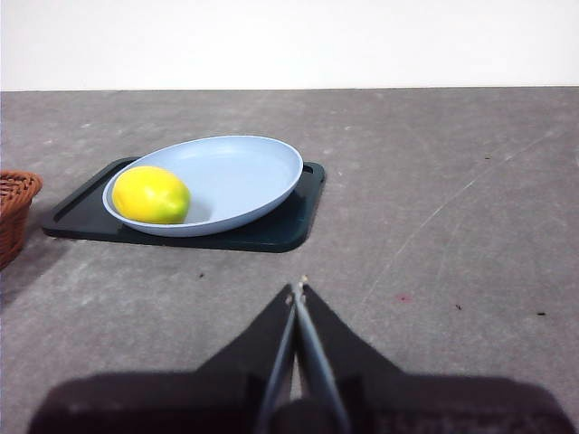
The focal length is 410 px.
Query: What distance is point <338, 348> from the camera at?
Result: 8.8 cm
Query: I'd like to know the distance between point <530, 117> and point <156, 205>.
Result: 51.2 cm
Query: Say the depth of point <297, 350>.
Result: 11.8 cm
